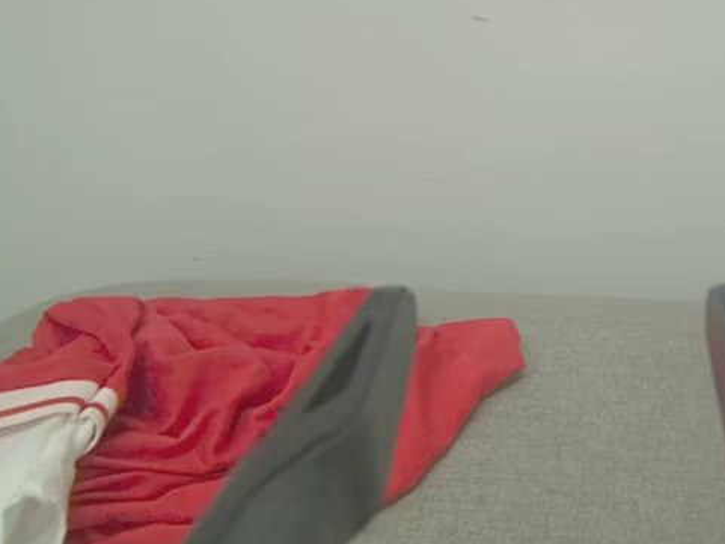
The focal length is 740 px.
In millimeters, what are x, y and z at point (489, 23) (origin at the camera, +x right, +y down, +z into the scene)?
(97, -201, 589)

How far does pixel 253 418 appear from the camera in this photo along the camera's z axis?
13.65 inches

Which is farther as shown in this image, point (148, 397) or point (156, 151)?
point (156, 151)

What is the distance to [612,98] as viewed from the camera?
579mm

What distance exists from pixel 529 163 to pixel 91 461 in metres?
0.419

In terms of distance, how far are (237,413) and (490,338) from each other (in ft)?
0.444

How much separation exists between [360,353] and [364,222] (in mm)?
606

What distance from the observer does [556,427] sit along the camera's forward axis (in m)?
0.349

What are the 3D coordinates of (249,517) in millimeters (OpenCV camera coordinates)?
(-10, 23, 75)

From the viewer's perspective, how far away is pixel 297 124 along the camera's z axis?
0.681 metres

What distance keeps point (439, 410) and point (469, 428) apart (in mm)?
17

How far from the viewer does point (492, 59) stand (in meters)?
0.600

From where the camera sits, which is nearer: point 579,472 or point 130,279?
point 579,472

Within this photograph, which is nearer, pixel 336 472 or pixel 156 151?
pixel 336 472

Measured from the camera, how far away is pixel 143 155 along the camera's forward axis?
0.742 m

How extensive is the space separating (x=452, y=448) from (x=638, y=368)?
0.395 feet

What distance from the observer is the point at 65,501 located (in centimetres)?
29.2

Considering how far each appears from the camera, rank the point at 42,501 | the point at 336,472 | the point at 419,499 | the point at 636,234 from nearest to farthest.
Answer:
the point at 336,472, the point at 42,501, the point at 419,499, the point at 636,234

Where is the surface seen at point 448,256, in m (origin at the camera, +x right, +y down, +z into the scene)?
(0.076, -0.014, 0.687)

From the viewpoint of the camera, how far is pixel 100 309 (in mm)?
385

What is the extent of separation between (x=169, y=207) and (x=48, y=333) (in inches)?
14.54

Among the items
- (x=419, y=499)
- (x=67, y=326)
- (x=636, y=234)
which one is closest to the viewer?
(x=419, y=499)

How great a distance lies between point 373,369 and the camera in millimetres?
91
